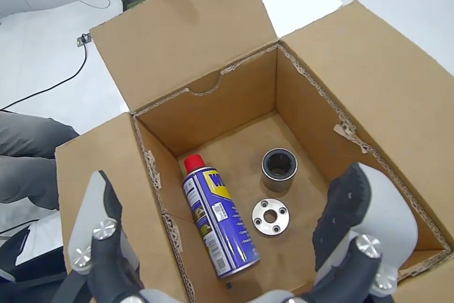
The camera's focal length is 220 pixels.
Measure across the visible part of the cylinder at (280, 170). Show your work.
Actual size ≈ 4.8 cm
Opposite edges: (262, 170), (296, 170)
Size in pixels = 296 - 262 = 34 px
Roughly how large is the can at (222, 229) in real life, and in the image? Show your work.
Actual size ≈ 19.5 cm
Opposite edges: (191, 155), (240, 271)
Size in pixels = sqrt((240 - 191)^2 + (271 - 155)^2) = 126 px
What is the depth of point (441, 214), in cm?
18.5
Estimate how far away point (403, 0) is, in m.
1.37
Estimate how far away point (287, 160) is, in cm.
32.8
